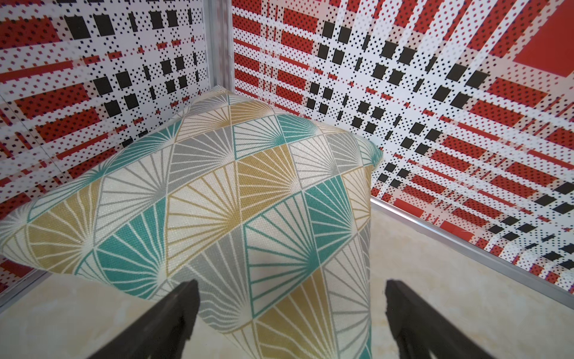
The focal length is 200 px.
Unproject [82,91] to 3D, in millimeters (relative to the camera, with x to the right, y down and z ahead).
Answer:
(-287, -110, 277)

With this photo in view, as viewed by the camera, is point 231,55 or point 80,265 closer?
point 80,265

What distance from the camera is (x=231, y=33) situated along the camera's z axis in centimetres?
43.8

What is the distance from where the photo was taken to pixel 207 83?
1.573 ft

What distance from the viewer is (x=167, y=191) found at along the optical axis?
0.20 metres

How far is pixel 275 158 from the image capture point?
24.8 centimetres

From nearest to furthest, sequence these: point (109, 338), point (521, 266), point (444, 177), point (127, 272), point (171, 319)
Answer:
point (171, 319), point (127, 272), point (109, 338), point (444, 177), point (521, 266)

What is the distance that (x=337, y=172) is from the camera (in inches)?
10.73

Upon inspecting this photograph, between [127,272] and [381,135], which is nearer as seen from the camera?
[127,272]

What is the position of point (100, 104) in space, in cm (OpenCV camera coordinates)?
(-28.6, -10.2, 30.2)

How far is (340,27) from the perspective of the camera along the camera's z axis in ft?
1.15

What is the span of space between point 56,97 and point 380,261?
1.776 feet

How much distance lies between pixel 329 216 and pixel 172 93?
1.284 ft

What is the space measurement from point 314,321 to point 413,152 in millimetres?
388

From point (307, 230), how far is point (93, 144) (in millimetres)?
359

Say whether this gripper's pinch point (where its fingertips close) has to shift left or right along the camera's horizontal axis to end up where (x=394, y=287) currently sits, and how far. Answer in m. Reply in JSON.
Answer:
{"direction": "right", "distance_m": 0.045}

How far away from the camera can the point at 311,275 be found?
18.2 centimetres

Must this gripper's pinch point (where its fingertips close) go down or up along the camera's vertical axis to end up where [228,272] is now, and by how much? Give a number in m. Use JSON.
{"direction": "down", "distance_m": 0.027}

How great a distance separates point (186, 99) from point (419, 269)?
578mm

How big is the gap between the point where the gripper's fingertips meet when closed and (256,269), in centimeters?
9.0

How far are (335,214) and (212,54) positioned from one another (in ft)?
1.38

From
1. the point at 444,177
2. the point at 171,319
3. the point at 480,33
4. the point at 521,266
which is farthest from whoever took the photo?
the point at 521,266

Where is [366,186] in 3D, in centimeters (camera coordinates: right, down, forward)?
(11.8, 1.3, 31.1)

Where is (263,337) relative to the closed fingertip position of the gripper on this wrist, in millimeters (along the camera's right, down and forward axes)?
(-23, 76, 75)

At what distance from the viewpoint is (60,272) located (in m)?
0.20

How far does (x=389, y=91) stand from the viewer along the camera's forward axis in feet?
1.24

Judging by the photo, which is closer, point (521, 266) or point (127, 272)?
point (127, 272)
